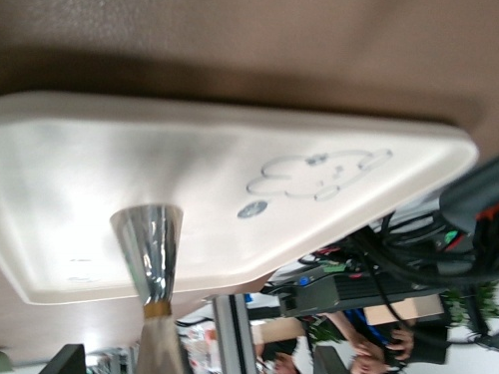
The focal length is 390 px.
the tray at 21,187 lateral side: Left.
